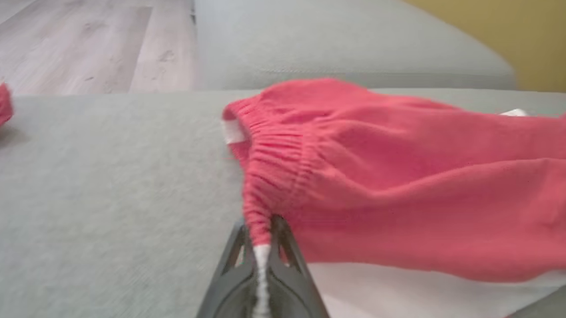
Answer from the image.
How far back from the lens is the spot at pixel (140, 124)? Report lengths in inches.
10.0

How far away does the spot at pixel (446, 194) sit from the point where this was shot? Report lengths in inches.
6.0

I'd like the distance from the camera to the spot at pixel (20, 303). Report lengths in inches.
4.9

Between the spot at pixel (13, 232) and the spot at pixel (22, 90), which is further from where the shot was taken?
spot at pixel (22, 90)

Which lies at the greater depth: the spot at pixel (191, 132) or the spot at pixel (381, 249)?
spot at pixel (191, 132)

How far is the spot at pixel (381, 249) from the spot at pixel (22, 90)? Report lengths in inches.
52.2

